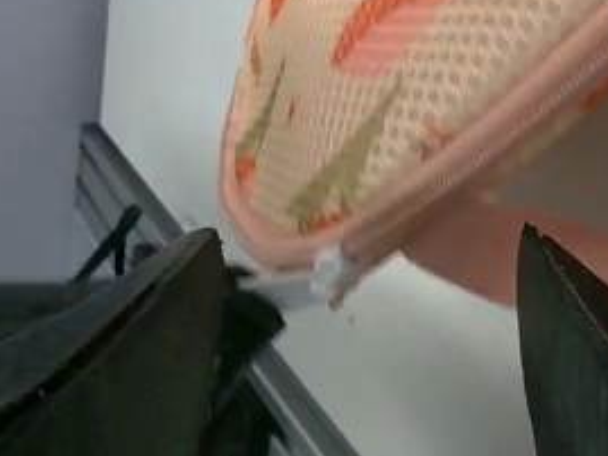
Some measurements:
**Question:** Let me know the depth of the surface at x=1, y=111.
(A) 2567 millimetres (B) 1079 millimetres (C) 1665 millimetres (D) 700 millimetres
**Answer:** D

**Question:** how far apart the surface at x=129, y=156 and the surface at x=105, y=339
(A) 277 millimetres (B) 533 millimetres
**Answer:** B

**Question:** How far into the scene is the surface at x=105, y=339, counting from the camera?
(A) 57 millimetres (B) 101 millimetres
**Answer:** B

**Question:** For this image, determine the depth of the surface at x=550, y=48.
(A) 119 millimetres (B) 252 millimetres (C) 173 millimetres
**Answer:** A

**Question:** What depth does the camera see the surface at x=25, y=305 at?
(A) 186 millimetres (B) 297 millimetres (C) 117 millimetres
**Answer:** A

